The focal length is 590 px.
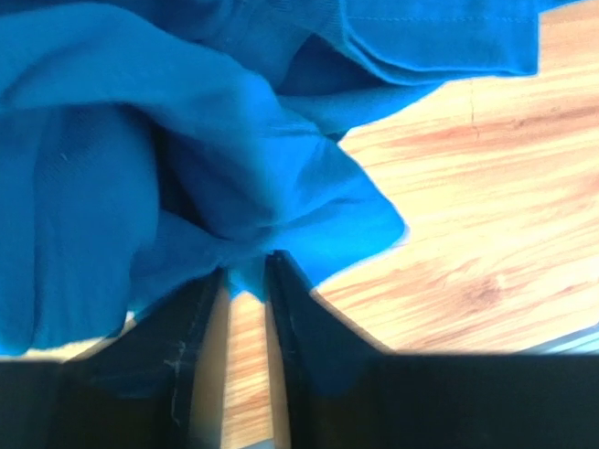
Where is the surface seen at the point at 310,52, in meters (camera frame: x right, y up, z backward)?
(0.003, 0.045, -0.151)

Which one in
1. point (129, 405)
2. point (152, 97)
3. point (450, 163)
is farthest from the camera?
point (450, 163)

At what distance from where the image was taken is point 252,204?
4.79 inches

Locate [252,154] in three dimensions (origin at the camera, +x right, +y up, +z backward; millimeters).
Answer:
(-9, 14, -115)

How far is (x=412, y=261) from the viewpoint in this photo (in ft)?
0.973

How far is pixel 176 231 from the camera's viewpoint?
4.82 inches

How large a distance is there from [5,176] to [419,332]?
0.308m

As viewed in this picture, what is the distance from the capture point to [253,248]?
5.10 inches

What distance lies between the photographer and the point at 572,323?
47.7 centimetres

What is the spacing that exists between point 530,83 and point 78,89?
0.604 ft

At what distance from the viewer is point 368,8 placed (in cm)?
14.2

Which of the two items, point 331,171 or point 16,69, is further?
point 331,171

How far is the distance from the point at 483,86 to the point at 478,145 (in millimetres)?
33

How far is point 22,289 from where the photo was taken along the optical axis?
98 mm

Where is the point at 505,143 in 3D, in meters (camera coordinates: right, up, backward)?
(0.085, 0.034, -0.251)

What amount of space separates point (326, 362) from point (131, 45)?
0.063 meters

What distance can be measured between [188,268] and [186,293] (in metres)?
0.015

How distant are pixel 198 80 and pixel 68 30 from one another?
24 mm

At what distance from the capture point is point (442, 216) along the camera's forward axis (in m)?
0.274

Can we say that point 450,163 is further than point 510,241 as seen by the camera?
No

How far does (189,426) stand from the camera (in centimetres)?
7.4

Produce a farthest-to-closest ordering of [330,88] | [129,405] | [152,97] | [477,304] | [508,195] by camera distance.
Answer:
[477,304] → [508,195] → [330,88] → [152,97] → [129,405]

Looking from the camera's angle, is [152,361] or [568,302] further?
[568,302]
